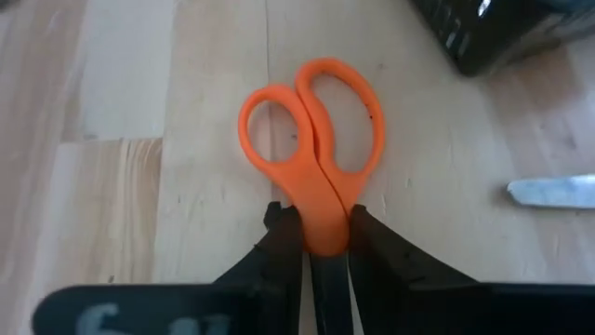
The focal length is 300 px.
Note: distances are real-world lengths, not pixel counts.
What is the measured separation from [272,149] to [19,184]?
7.3cm

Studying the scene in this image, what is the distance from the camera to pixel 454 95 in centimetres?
8.9

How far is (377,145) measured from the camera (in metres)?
0.087

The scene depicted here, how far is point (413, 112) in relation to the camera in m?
0.089

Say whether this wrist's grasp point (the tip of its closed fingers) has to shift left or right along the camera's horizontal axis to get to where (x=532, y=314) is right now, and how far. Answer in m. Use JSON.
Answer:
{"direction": "right", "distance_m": 0.018}

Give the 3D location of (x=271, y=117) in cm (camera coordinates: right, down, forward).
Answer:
(-0.9, -1.6, 9.4)

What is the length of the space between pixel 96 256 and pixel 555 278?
0.117 m

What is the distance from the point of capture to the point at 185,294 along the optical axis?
1.35 inches

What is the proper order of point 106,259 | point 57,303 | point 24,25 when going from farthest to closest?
point 24,25 > point 106,259 > point 57,303

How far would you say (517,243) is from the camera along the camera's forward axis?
0.255 feet

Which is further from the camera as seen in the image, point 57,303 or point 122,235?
point 122,235

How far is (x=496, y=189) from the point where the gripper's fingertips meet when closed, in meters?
0.054

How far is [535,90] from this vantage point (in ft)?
0.285

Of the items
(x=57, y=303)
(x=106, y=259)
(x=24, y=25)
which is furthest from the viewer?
(x=24, y=25)

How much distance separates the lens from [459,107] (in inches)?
3.45

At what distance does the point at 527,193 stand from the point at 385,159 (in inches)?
1.47

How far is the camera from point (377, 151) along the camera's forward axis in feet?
0.285

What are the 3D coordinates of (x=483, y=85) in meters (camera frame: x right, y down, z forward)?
(0.054, -0.025, 0.088)

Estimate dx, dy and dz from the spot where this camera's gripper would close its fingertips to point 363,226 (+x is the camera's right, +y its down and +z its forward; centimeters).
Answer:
(0.6, -0.5, -3.3)

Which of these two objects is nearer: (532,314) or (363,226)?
(532,314)

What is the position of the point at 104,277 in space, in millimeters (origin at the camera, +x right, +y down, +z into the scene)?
(-47, 26, 72)

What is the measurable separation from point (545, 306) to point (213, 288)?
0.130 ft

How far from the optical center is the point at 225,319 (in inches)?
1.39

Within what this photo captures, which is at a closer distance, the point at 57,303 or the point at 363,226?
the point at 57,303

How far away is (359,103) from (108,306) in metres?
0.081

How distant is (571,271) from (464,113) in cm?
4.9
